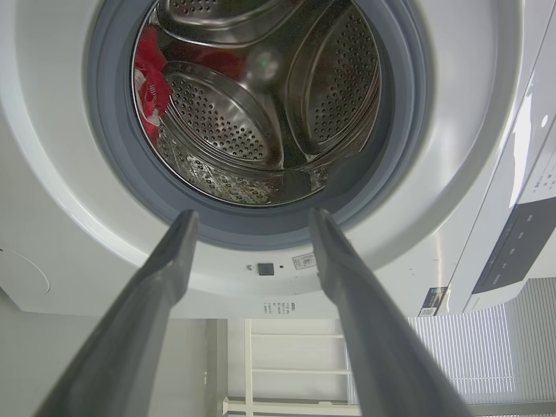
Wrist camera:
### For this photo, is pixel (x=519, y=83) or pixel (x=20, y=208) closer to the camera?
pixel (x=519, y=83)

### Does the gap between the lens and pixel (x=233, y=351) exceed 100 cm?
yes

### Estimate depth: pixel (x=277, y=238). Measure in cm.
about 37.7 cm

